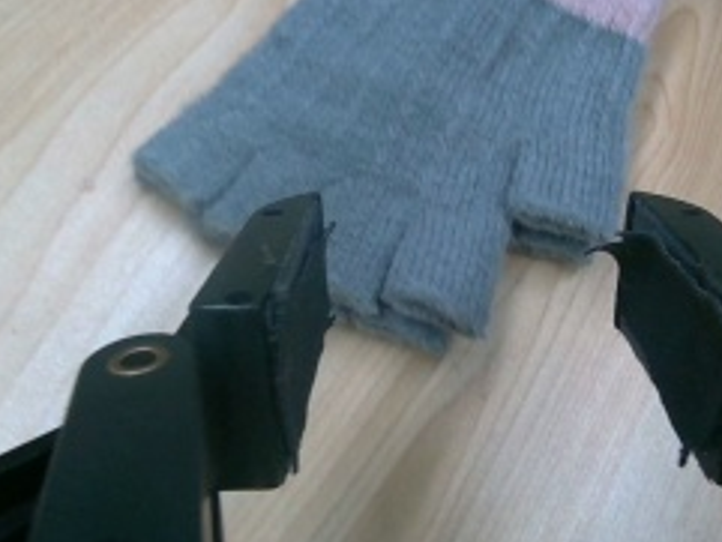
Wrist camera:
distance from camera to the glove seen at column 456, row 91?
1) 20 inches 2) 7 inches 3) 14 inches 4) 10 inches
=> 2) 7 inches
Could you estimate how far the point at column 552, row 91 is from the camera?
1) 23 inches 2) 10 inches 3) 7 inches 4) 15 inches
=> 3) 7 inches
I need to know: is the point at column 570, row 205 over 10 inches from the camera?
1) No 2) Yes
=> 1) No
